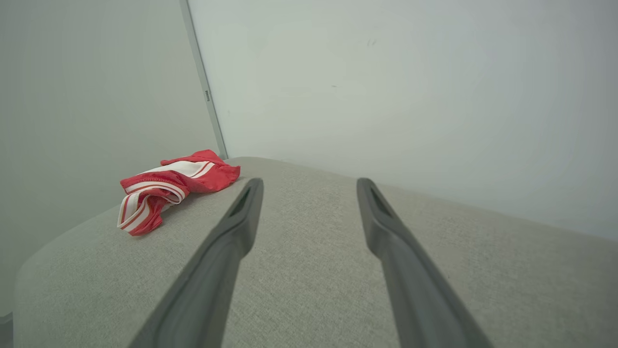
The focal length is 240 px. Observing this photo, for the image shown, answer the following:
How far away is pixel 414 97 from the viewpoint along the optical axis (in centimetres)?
51.7

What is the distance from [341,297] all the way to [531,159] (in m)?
0.461

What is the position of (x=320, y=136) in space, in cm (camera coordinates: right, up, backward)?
(4.0, 10.7, -72.7)

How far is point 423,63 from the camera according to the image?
0.484 meters

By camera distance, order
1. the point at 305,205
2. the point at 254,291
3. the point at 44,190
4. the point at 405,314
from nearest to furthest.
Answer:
the point at 405,314
the point at 254,291
the point at 305,205
the point at 44,190

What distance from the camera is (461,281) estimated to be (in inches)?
9.10

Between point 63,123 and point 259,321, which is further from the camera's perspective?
point 63,123

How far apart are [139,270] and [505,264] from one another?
0.436 meters

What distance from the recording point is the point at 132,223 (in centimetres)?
35.0

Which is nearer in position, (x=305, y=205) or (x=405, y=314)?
(x=405, y=314)

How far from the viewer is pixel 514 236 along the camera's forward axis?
0.287 meters

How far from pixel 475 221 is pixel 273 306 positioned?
0.289 m

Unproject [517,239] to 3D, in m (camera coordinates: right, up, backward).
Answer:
(0.260, -0.085, -0.280)

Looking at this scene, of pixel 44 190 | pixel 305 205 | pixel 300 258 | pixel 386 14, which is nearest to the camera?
pixel 300 258

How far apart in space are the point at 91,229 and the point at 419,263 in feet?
1.797

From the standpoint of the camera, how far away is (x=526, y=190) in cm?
45.1

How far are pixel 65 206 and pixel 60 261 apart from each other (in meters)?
0.511

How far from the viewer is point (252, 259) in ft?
0.945

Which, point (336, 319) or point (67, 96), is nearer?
point (336, 319)

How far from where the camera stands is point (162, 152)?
2.940ft

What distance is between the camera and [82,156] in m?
0.706

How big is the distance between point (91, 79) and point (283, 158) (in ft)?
2.087

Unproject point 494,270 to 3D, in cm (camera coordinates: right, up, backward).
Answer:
(19.7, -10.5, -23.9)
